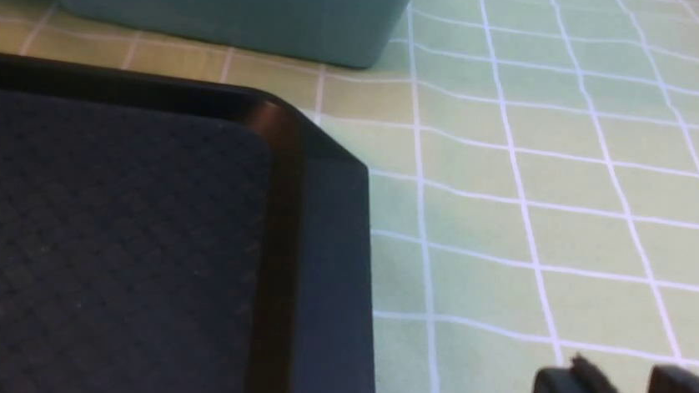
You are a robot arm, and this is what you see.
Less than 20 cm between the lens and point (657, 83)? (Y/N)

N.

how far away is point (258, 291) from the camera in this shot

Estimated at 24.0 cm.

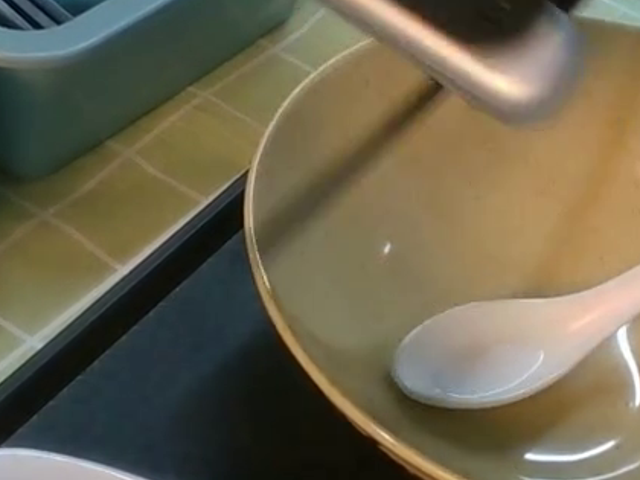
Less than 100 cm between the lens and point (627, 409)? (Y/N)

Y.

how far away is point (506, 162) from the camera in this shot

Estimated at 49.8 cm.

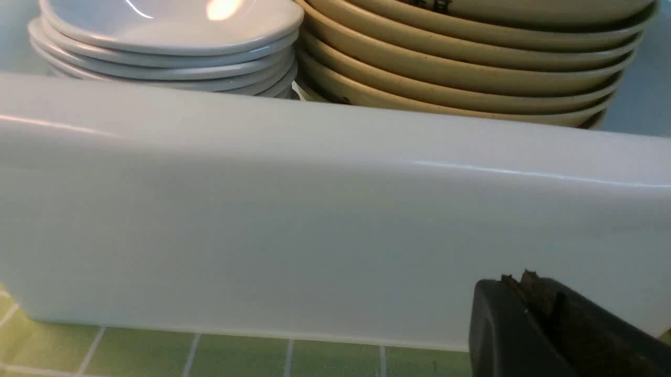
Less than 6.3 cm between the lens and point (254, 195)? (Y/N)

N.

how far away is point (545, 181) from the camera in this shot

Estimated at 15.0 cm.

